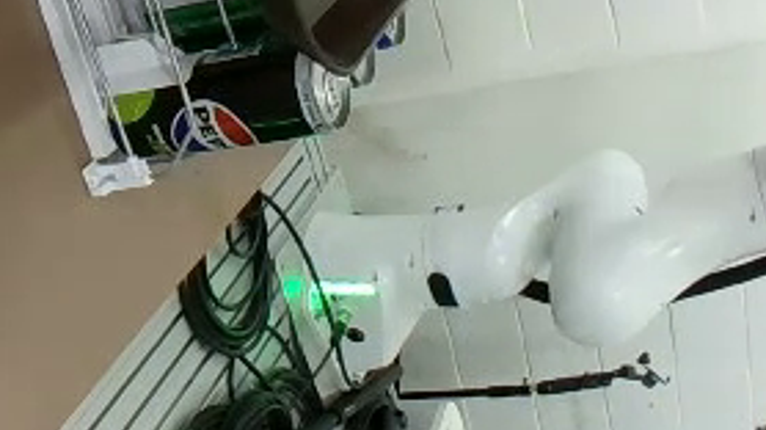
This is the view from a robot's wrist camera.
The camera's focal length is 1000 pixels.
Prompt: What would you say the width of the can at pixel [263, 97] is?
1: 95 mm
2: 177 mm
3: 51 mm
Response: 3

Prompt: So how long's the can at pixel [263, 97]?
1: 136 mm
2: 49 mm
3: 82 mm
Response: 1

